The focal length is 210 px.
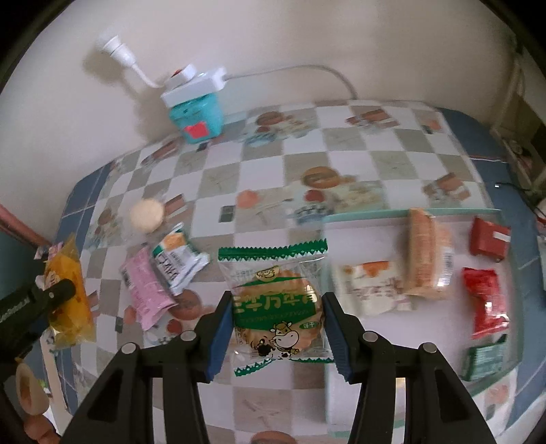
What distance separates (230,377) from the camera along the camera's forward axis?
0.187m

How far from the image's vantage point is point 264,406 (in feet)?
0.552

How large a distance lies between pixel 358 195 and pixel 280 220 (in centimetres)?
10.3

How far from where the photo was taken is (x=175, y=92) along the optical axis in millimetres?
246

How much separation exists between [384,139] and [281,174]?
182 mm

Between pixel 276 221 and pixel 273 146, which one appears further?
pixel 273 146

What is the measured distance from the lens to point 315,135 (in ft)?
0.983

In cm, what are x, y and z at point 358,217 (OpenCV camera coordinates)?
(8.7, -2.5, 21.0)

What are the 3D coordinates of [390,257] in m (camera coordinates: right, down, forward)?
(0.124, 0.018, 0.206)

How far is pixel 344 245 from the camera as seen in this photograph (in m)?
0.220

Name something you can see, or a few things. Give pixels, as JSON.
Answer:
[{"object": "cream wall", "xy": [307, 41]}]

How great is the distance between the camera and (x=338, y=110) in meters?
0.314

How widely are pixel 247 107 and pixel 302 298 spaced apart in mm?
394

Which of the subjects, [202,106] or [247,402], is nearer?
[247,402]

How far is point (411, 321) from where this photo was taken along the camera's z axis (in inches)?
6.91

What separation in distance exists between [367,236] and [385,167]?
11.6 cm

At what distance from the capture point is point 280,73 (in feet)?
0.944

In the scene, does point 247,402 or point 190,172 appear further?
point 190,172
